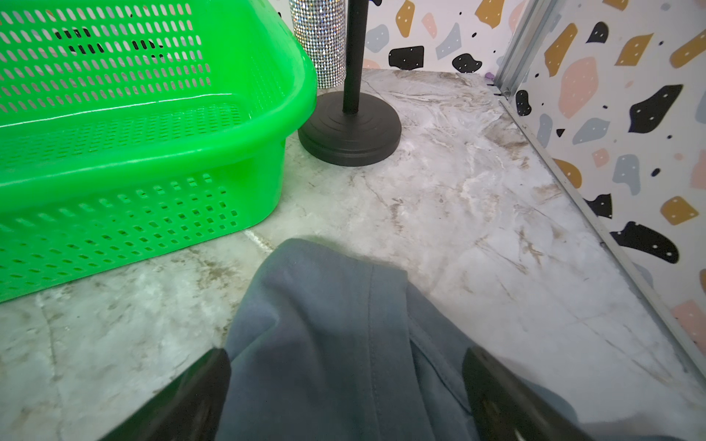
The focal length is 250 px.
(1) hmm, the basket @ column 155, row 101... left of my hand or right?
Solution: Left.
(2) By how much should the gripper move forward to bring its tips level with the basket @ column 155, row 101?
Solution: 23.7 centimetres.
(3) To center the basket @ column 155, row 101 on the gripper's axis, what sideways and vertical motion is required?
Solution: 21.7 centimetres left, 7.4 centimetres up.
